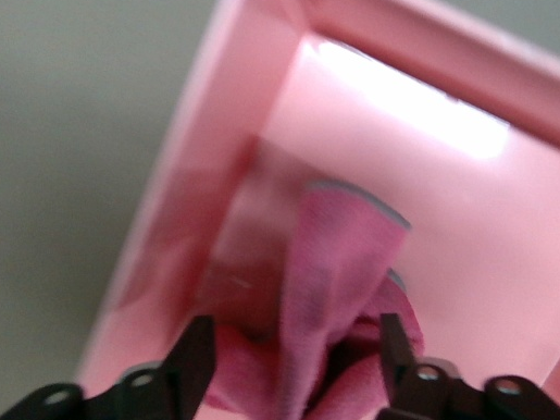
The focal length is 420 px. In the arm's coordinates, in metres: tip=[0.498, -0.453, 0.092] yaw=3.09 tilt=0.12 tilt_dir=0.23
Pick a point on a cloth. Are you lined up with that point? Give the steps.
Cloth: pixel (334, 295)
Where the gripper would land: (302, 316)
Error right in the image ≈ 0.013 m
Error up in the image ≈ 0.005 m
Image right, in the arm's axes = (cos(yaw), sin(yaw)) = (cos(3.09), sin(3.09)) = (-0.999, 0.052)
Image up, in the arm's axes = (-sin(yaw), cos(yaw)) = (-0.052, -0.999)
Move = error right * image right + error up * image up = 0.013 * (-0.999, 0.052) + 0.005 * (-0.052, -0.999) = (-0.013, -0.004) m
New position = tip + move = (0.498, -0.453) + (-0.013, -0.004) = (0.485, -0.457) m
Length of the move = sqrt((-0.013)^2 + (-0.004)^2) = 0.014 m
Lined up (within 0.02 m)? 0.014 < 0.02, so yes
